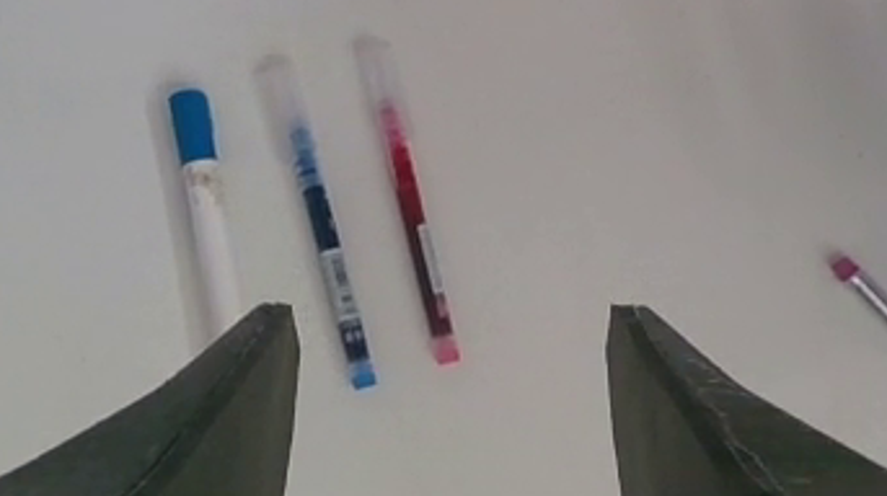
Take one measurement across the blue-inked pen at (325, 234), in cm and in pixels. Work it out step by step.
True size ≈ 14.8 cm
Opposite edges: (271, 57), (371, 386)
Size in pixels = √((371 − 271)² + (386 − 57)²) = 344 px
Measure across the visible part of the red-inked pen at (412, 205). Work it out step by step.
True size ≈ 14.8 cm
Opposite edges: (370, 38), (452, 364)
Size in pixels = √((452 − 370)² + (364 − 38)²) = 336 px
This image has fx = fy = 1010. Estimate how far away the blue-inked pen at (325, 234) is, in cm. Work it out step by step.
Depth = focal length × true size ÷ size in pixels = 1010 × 14.8 ÷ 344 = 43.5 cm
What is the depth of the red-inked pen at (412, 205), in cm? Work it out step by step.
Depth = focal length × true size ÷ size in pixels = 1010 × 14.8 ÷ 336 = 44.5 cm
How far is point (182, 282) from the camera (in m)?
0.405
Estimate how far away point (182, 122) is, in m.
0.413
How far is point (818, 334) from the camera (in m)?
0.453
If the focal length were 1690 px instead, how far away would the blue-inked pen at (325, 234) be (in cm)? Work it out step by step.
Depth = focal length × true size ÷ size in pixels = 1690 × 14.8 ÷ 344 = 72.7 cm
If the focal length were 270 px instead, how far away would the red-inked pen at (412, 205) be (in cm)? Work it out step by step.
Depth = focal length × true size ÷ size in pixels = 270 × 14.8 ÷ 336 = 11.9 cm
